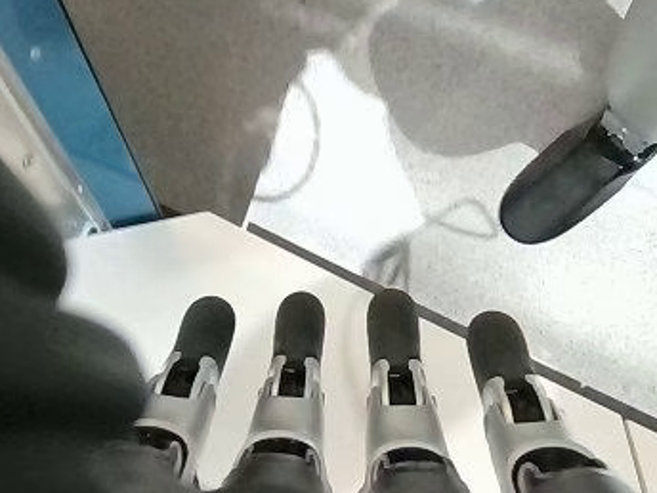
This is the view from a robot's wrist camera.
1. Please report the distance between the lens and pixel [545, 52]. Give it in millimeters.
516 millimeters
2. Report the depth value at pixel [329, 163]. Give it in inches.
23.8 inches
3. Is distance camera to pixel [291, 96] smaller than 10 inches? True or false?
false
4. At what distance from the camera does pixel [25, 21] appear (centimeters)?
33.4 centimeters
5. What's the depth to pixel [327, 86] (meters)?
0.592 meters
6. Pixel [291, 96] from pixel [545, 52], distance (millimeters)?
232 millimeters
